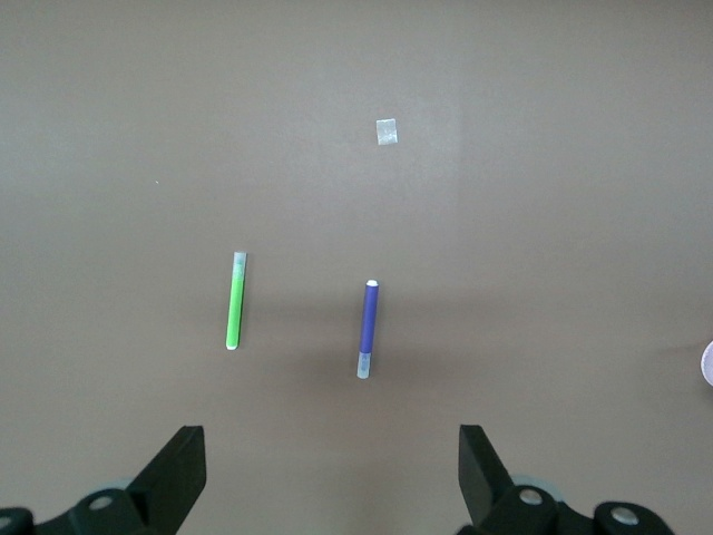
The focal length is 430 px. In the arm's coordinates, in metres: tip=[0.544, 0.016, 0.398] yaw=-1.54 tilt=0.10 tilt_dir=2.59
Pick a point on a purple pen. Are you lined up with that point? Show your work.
Purple pen: pixel (367, 328)
Going straight down, the gripper lands at: (369, 266)
Gap right in the picture ≈ -0.003 m
Gap up in the picture ≈ -0.080 m
Picture right, in the arm's axes = (cos(yaw), sin(yaw)) = (cos(-1.54), sin(-1.54)) = (0.031, -1.000)
Picture up, in the arm's axes = (-sin(yaw), cos(yaw)) = (1.000, 0.031)
Move = gap right · picture right + gap up · picture up = -0.003 · (0.031, -1.000) + (-0.080) · (1.000, 0.031) = (-0.080, 0.001) m
Target = tip + move = (0.544, 0.016) + (-0.080, 0.001) = (0.464, 0.017) m
Distance to move = √((-0.080)² + 0.001²) = 0.080 m
Lined up (within 0.02 m)? 0.080 ≥ 0.02, so no
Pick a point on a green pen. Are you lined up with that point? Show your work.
Green pen: pixel (235, 299)
Going straight down, the gripper lands at: (369, 266)
Gap right in the picture ≈ -0.177 m
Gap up in the picture ≈ -0.040 m
Picture right, in the arm's axes = (cos(yaw), sin(yaw)) = (cos(-1.54), sin(-1.54)) = (0.031, -1.000)
Picture up, in the arm's axes = (-sin(yaw), cos(yaw)) = (1.000, 0.031)
Move = gap right · picture right + gap up · picture up = -0.177 · (0.031, -1.000) + (-0.040) · (1.000, 0.031) = (-0.045, 0.176) m
Target = tip + move = (0.544, 0.016) + (-0.045, 0.176) = (0.499, 0.192) m
Distance to move = √((-0.045)² + 0.176²) = 0.182 m
Lined up (within 0.02 m)? 0.182 ≥ 0.02, so no
